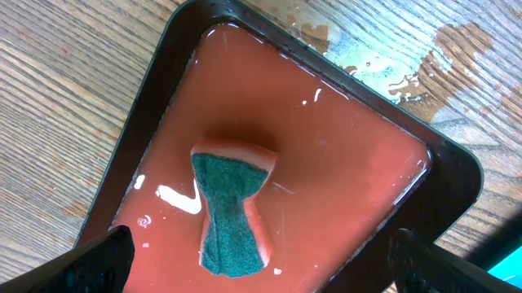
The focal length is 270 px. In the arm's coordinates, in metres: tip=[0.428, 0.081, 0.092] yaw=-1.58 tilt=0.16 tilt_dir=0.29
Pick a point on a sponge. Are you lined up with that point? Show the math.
Sponge: at (232, 163)
Going straight down, the gripper lands at: (266, 168)
Gap right in the picture ≈ -0.020 m
Gap up in the picture ≈ 0.004 m
Picture right, in the arm's axes = (cos(yaw), sin(yaw)) = (cos(-1.58), sin(-1.58)) = (-0.009, -1.000)
Picture up, in the arm's axes = (-sin(yaw), cos(yaw)) = (1.000, -0.009)
Move = gap right × picture right + gap up × picture up = -0.020 × (-0.009, -1.000) + 0.004 × (1.000, -0.009) = (0.004, 0.020) m
New position = tip + move = (0.428, 0.081) + (0.004, 0.020) = (0.432, 0.101) m
Distance to move = √(0.004² + 0.020²) = 0.02040 m
Lined up (within 0.02 m)? 0.02040 ≥ 0.02, so no
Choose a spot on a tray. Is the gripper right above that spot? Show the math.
Tray: at (444, 195)
Going straight down, the gripper lands at: (266, 168)
Gap right in the picture ≈ 0.123 m
Gap up in the picture ≈ -0.024 m
Picture right, in the arm's axes = (cos(yaw), sin(yaw)) = (cos(-1.58), sin(-1.58)) = (-0.009, -1.000)
Picture up, in the arm's axes = (-sin(yaw), cos(yaw)) = (1.000, -0.009)
Move = gap right × picture right + gap up × picture up = 0.123 × (-0.009, -1.000) + (-0.024) × (1.000, -0.009) = (-0.025, -0.123) m
New position = tip + move = (0.428, 0.081) + (-0.025, -0.123) = (0.403, -0.042) m
Distance to move = √((-0.025)² + (-0.123)²) = 0.126 m
Lined up (within 0.02 m)? 0.126 ≥ 0.02, so no
